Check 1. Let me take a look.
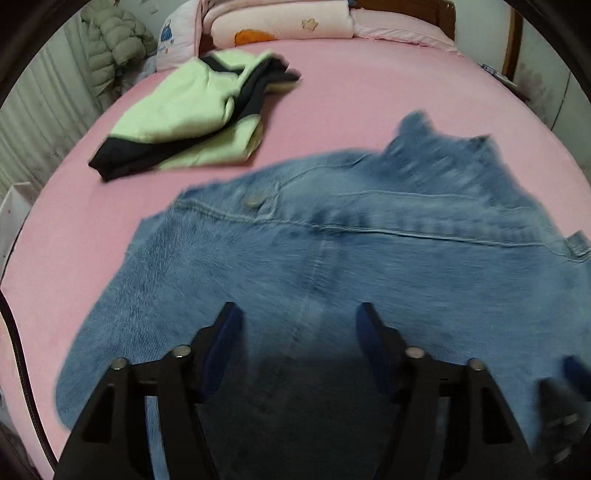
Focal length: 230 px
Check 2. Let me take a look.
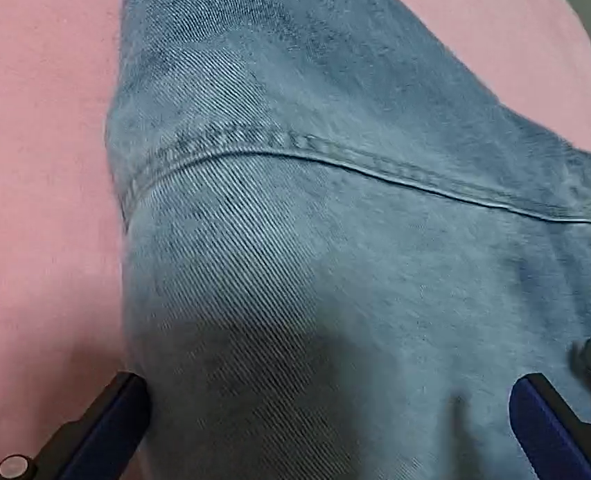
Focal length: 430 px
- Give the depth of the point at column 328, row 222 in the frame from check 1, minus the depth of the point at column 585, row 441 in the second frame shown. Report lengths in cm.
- 7.5 centimeters
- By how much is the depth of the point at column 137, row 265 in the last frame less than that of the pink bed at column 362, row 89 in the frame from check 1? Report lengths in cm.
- 16.3 centimeters
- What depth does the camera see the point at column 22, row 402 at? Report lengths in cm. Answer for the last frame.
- 11.7 centimeters
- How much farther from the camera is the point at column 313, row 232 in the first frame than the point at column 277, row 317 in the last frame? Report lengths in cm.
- 3.7 centimeters
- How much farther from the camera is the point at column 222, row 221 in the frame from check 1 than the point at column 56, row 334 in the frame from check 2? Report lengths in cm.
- 2.7 centimeters
